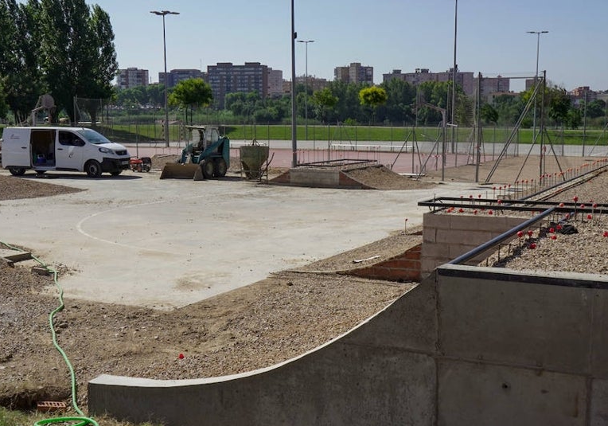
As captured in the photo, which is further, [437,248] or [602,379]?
[437,248]

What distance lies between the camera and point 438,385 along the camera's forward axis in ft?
21.0

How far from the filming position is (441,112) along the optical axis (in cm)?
3592

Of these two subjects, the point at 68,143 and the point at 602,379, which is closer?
the point at 602,379

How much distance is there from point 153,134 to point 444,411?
194 ft

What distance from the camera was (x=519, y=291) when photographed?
6143 mm

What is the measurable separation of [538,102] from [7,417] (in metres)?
38.5

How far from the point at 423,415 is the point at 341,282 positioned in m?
6.36

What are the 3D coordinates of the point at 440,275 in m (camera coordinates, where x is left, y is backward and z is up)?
(-1.08, -6.40, -0.49)

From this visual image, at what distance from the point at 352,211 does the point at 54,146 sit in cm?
1621

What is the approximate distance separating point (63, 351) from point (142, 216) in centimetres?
1245

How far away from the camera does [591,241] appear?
9.23 metres

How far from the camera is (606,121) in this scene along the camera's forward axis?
51788 mm

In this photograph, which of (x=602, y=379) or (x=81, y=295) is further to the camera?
(x=81, y=295)

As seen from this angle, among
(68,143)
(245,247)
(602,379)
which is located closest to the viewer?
(602,379)

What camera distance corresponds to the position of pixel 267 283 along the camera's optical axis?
12.8 meters

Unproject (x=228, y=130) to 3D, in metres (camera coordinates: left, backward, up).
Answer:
(6.97, -75.70, 7.57)

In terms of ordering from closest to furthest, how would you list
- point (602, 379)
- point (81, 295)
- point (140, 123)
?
point (602, 379) → point (81, 295) → point (140, 123)

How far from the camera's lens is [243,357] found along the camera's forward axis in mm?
8682

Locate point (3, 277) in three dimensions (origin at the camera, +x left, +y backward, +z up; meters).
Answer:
(4.90, -13.16, -1.05)

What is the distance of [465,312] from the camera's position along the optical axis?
6.32 meters

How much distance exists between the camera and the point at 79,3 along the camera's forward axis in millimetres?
74017

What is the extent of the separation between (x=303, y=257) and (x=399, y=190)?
14360 mm
